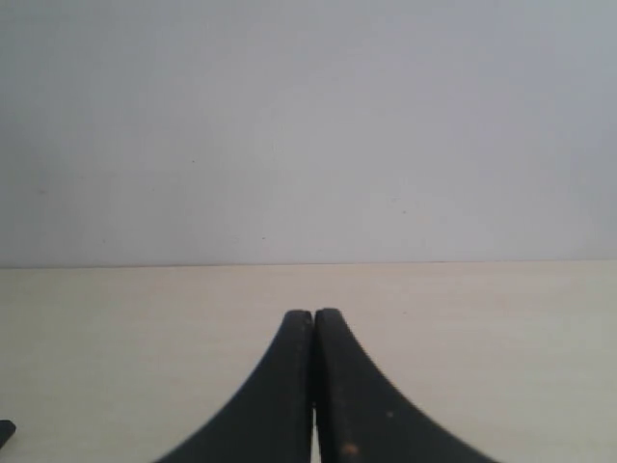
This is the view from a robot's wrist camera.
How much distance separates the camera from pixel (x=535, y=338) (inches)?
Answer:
19.5 inches
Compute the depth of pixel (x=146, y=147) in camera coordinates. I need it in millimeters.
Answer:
653 millimeters
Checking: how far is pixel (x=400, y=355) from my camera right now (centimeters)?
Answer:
46.6 centimeters
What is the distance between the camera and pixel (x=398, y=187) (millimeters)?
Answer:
662 millimeters
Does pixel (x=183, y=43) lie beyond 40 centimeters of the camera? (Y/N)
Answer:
Y
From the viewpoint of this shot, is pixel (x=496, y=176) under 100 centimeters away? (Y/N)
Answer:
Y
